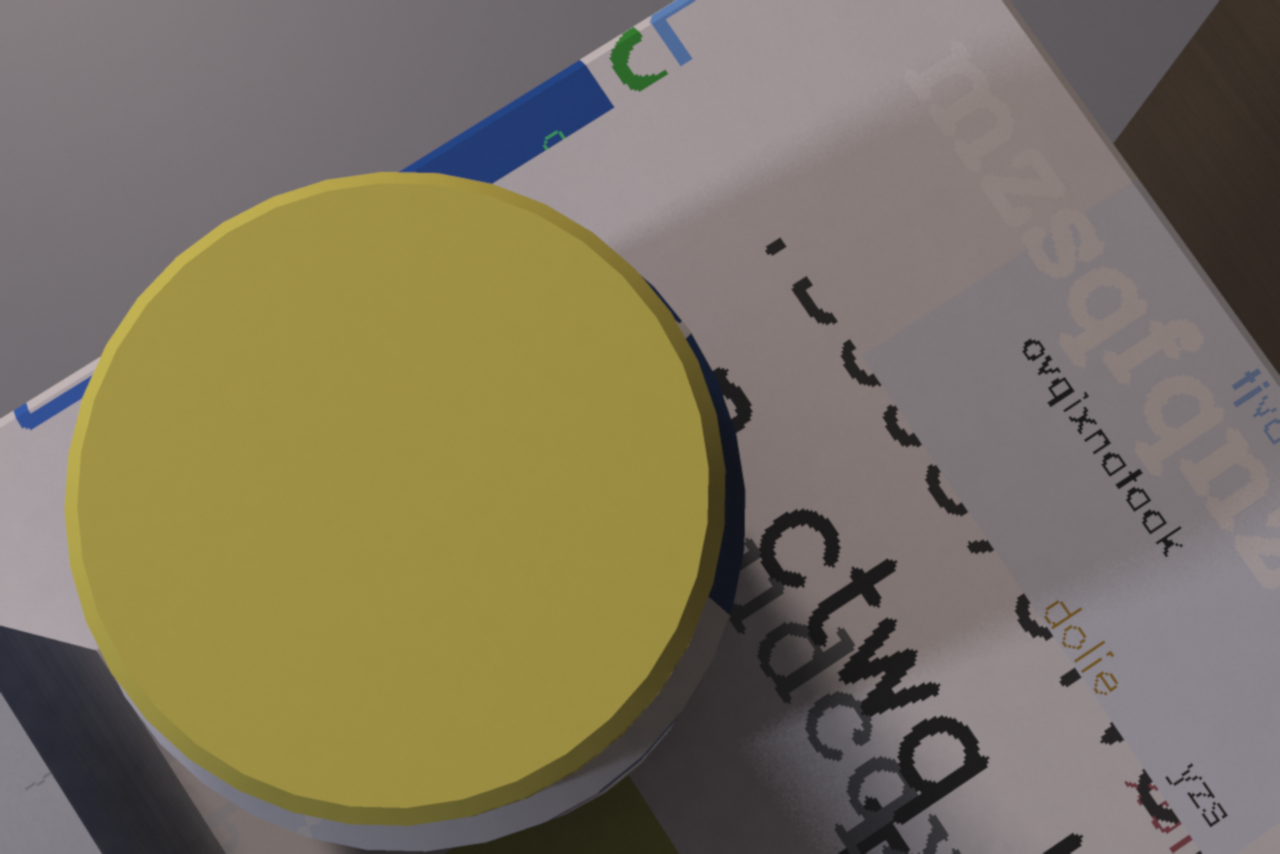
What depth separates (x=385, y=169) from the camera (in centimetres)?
106.0

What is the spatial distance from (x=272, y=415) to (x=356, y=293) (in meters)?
0.017

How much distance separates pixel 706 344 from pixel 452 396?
12.2 centimetres

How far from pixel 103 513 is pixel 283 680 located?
28 millimetres

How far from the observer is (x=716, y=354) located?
0.354 m

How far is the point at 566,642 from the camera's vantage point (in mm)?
233

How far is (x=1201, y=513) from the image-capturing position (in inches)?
13.78

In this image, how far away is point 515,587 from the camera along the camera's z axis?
9.23 inches

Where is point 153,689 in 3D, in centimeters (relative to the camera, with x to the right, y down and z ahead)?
(-5.5, 2.9, 23.2)

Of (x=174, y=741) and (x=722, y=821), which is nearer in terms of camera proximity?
(x=174, y=741)

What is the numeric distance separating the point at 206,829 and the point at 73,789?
0.066m

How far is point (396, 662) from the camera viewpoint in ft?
0.764

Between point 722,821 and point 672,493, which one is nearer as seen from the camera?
point 672,493

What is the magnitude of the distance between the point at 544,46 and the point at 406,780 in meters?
0.874

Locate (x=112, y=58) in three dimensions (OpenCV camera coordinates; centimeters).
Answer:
(-27.3, -19.0, 107.0)

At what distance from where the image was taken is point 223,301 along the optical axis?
0.240 m

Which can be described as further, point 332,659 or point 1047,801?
point 1047,801

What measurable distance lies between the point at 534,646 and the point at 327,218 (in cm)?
5.6

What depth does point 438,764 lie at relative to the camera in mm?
231

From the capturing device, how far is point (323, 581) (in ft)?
0.769

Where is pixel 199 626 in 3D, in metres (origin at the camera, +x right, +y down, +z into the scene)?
(-0.050, 0.023, 0.234)
